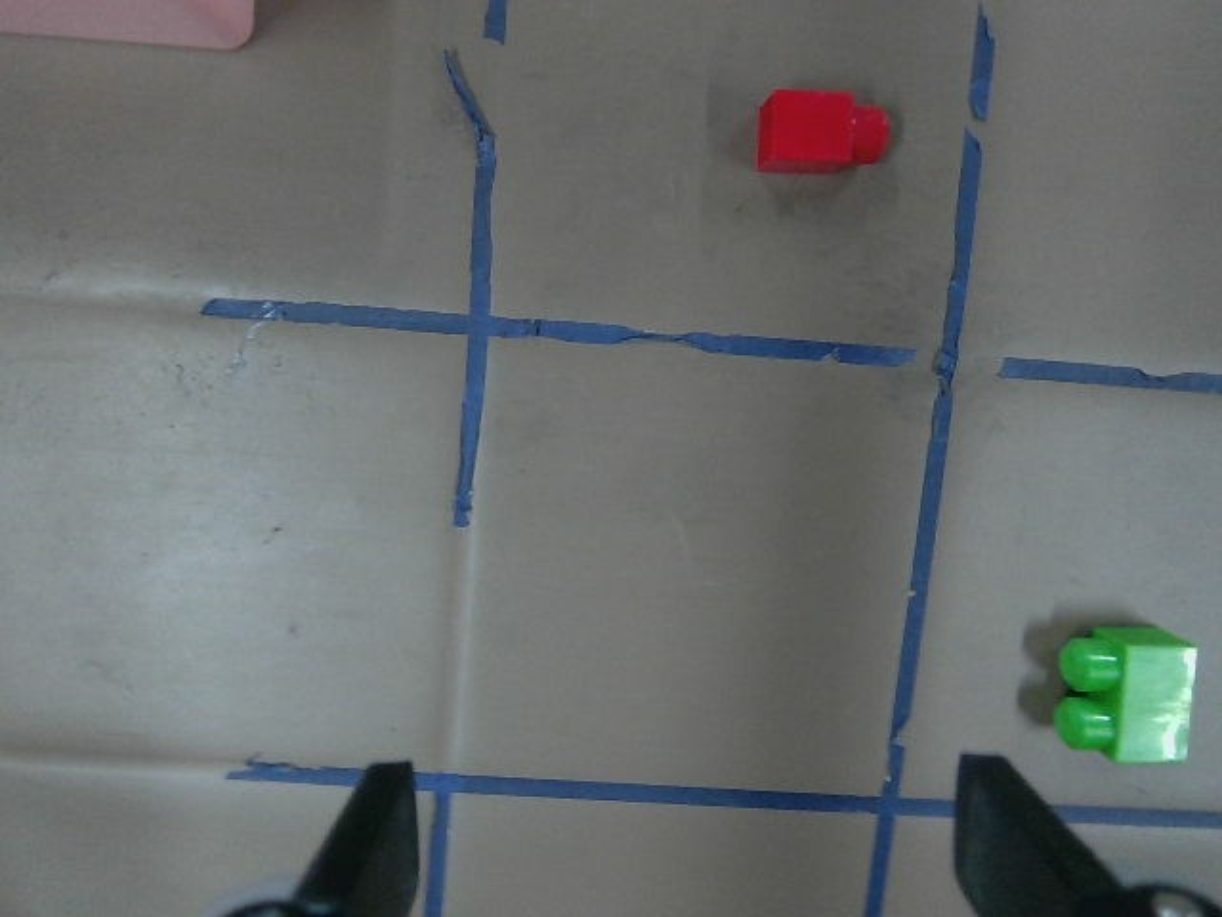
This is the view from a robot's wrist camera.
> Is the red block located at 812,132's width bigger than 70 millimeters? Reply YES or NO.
NO
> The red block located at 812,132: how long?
59 millimeters
